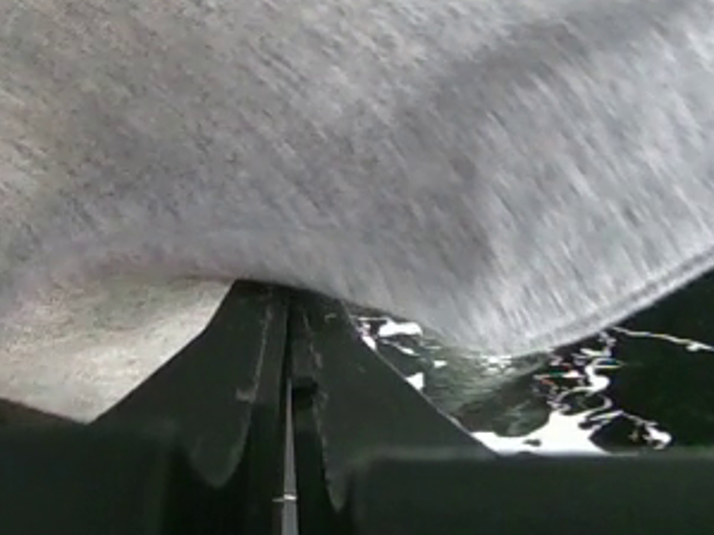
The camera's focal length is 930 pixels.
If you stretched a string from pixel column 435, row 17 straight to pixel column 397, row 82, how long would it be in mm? 11 millimeters.
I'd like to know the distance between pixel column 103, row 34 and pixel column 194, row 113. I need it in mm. 18 millimeters.
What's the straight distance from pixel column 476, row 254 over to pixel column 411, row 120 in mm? 28 millimeters.
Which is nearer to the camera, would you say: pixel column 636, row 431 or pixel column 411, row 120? Pixel column 411, row 120.
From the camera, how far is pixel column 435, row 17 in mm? 125 millimeters.
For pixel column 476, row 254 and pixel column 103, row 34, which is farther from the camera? Pixel column 476, row 254.
